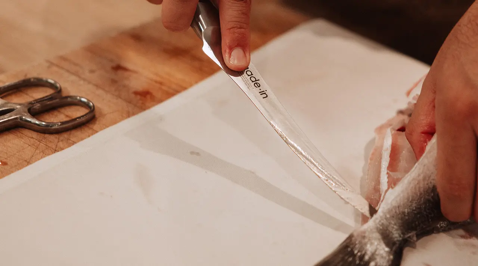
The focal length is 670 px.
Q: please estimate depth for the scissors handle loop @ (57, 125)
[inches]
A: 20.2
